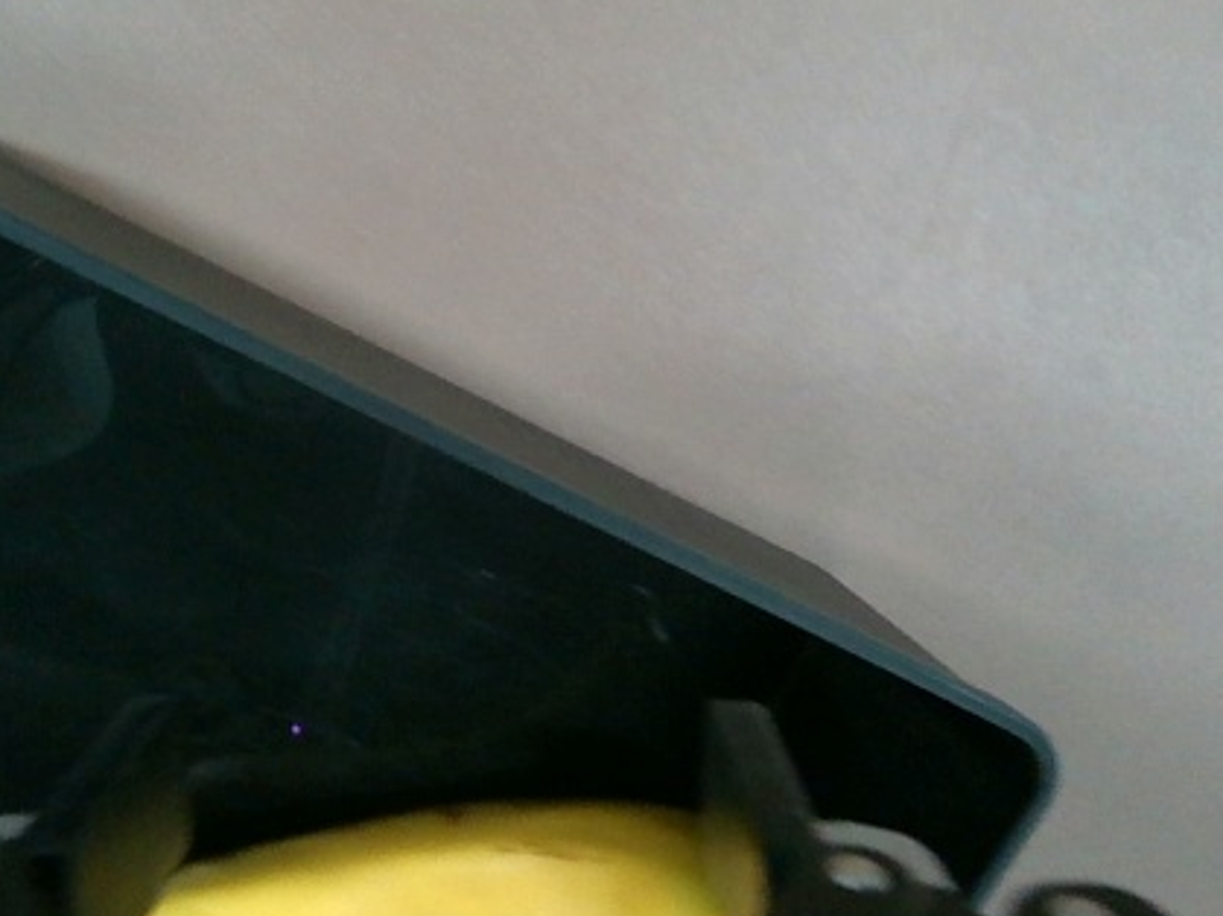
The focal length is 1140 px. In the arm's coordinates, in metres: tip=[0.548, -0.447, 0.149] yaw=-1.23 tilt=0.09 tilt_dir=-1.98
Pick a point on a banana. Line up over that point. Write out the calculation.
Banana: at (488, 882)
Going straight down, the gripper lands at: (439, 510)
Gap right in the picture ≈ 0.009 m
Gap up in the picture ≈ -0.084 m
Picture right, in the arm's axes = (cos(yaw), sin(yaw)) = (cos(-1.23), sin(-1.23)) = (0.334, -0.942)
Picture up, in the arm's axes = (-sin(yaw), cos(yaw)) = (0.942, 0.334)
Move = gap right × picture right + gap up × picture up = 0.009 × (0.334, -0.942) + (-0.084) × (0.942, 0.334) = (-0.076, -0.037) m
New position = tip + move = (0.548, -0.447) + (-0.076, -0.037) = (0.472, -0.484) m
Distance to move = √((-0.076)² + (-0.037)²) = 0.085 m
Lined up before the move (within 0.02 m)? 0.085 ≥ 0.02, so no
